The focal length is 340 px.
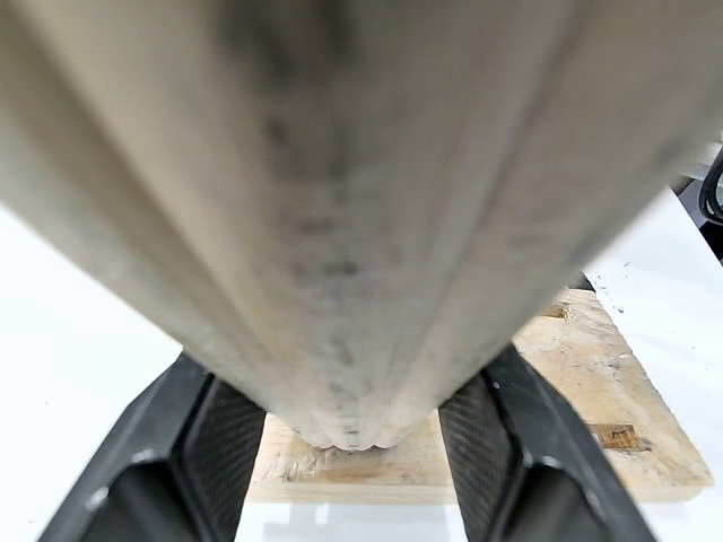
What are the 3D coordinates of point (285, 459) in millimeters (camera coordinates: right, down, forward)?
(-25, 56, 112)

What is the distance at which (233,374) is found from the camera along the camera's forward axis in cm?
6.3

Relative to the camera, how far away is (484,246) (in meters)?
0.04

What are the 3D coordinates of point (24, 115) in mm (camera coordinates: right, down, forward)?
(-30, -16, 30)

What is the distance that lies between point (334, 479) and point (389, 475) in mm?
17

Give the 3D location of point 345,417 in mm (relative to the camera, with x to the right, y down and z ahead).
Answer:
(-3, 28, 74)

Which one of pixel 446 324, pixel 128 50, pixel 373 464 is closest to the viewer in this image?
pixel 128 50

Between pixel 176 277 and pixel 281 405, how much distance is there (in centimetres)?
4.1

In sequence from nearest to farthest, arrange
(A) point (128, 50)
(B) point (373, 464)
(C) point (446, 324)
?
(A) point (128, 50) < (C) point (446, 324) < (B) point (373, 464)

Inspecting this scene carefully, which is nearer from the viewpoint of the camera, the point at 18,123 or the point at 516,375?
the point at 18,123

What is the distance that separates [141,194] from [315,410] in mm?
53

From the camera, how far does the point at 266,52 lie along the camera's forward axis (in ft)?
0.08

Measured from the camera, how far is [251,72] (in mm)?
26

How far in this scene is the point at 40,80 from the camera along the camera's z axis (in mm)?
28

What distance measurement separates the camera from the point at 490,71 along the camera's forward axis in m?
0.03

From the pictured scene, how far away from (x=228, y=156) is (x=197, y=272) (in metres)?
0.02

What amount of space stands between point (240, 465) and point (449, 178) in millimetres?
69

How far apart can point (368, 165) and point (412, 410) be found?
59 millimetres

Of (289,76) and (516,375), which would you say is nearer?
(289,76)

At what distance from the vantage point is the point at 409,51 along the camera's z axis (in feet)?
0.08

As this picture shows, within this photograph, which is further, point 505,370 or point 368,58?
point 505,370

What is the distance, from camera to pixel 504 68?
0.03 metres

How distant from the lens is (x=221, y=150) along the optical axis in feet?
0.10
